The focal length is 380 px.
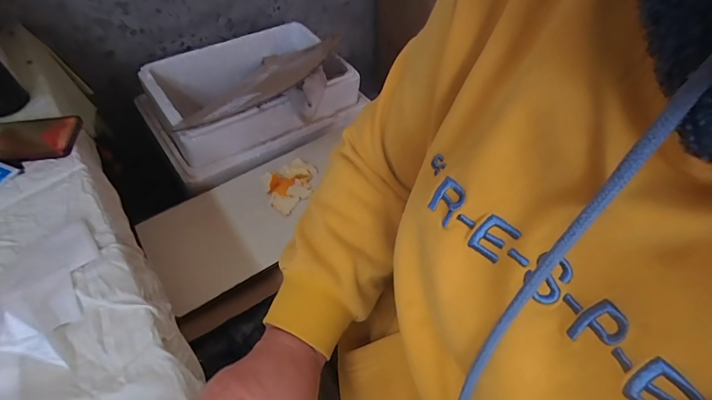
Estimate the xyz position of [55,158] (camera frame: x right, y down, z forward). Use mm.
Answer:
(-393, -54, 493)

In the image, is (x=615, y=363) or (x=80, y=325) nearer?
(x=615, y=363)

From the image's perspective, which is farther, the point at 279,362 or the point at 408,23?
the point at 408,23

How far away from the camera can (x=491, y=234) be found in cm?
19.4

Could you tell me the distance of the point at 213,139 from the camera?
751mm

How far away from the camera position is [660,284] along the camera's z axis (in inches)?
5.74

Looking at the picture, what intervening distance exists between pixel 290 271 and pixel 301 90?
512 mm

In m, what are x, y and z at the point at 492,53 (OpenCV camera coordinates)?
(0.068, -0.074, 0.189)

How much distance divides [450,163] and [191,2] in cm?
86.5

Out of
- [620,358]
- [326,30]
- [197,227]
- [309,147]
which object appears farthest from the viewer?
[326,30]

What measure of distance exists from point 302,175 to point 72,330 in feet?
1.529

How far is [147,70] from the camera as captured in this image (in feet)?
2.656

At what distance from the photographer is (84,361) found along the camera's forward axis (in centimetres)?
35.2

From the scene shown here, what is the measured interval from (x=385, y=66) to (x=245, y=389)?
3.669ft

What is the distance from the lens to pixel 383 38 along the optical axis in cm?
116.0

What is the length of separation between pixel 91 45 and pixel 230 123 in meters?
0.344

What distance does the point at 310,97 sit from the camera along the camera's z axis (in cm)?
73.4

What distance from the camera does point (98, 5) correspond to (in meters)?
0.742

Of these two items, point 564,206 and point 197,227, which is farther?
point 197,227

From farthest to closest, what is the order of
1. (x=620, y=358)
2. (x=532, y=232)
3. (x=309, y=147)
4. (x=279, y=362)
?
(x=309, y=147) → (x=279, y=362) → (x=532, y=232) → (x=620, y=358)

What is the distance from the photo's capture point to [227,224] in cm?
71.0

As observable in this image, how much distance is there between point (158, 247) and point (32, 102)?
0.938 feet

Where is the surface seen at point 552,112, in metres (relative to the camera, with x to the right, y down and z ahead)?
(0.082, -0.037, 0.158)
